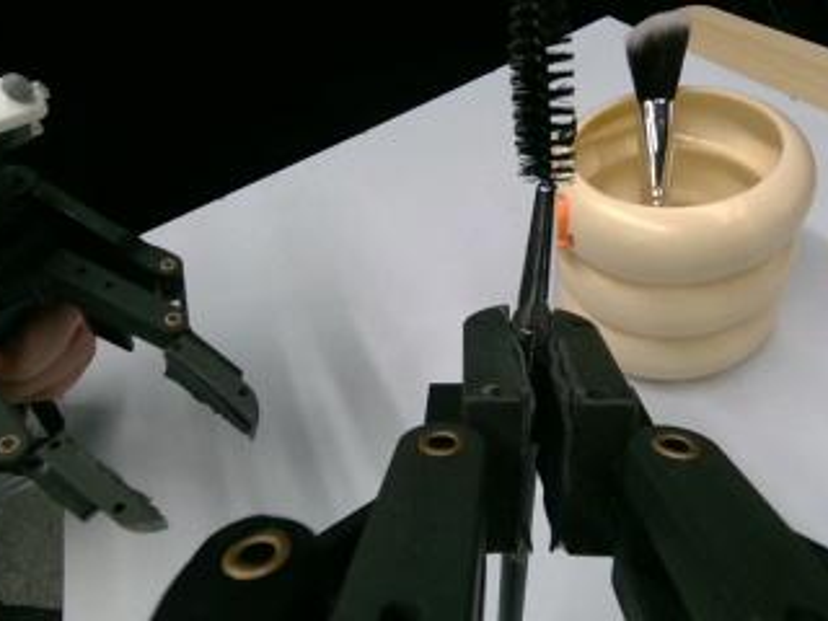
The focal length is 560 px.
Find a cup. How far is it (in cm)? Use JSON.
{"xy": [671, 270], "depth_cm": 20.0}
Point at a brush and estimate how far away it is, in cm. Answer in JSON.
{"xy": [655, 42], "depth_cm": 22.3}
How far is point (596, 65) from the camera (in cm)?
45.8
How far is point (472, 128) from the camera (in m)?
0.438
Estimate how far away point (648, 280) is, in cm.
21.0
